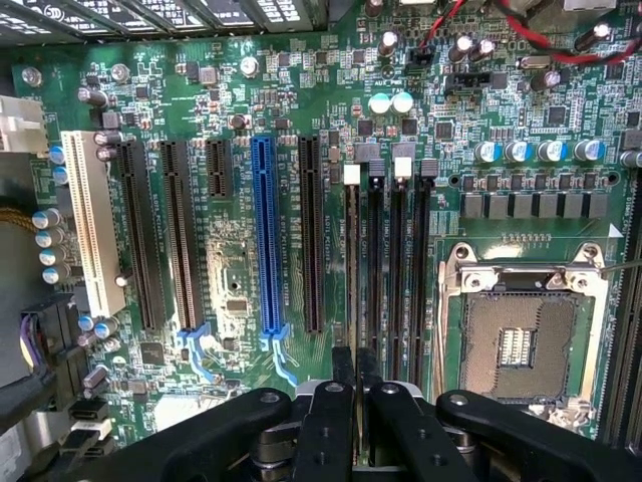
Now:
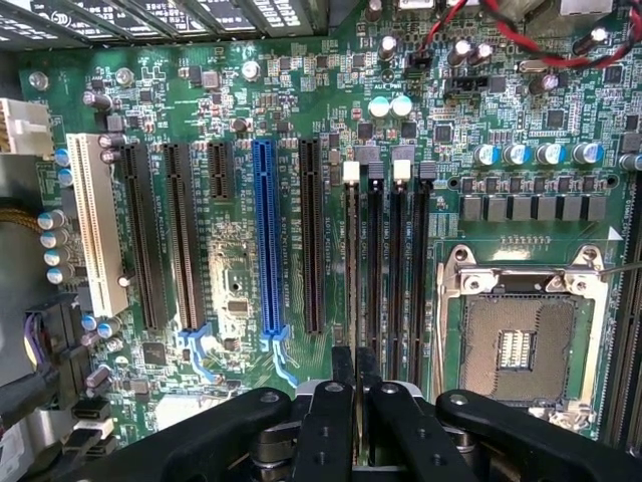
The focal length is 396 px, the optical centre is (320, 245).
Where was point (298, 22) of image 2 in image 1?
[297, 17]
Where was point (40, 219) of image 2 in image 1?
[35, 218]
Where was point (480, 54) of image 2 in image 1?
[482, 50]
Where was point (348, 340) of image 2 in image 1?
[348, 340]
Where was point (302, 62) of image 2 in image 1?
[301, 58]
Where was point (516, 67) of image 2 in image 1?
[517, 63]
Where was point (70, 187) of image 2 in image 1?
[65, 185]
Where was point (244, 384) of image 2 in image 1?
[243, 383]
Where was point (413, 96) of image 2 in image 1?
[414, 93]
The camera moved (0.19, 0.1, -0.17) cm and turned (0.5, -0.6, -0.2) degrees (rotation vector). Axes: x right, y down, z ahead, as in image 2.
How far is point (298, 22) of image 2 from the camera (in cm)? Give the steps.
In image 1: (297, 17)
Lens distortion: small
With the camera's turn undone = (297, 17) rotated by (-0.5, 0.6, 0.2) degrees = (302, 22)
Parallax in x = 302 - 298 = 4 px, too small to triangulate
Depth by eye ≈ 14.9 cm
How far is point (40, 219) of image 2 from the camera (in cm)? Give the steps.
In image 1: (35, 218)
Lens distortion: small
With the camera's turn undone = (35, 218) rotated by (-0.5, 0.6, 0.2) degrees = (41, 221)
Parallax in y = 221 - 219 = 2 px, too small to triangulate
Depth by eye ≈ 18.5 cm
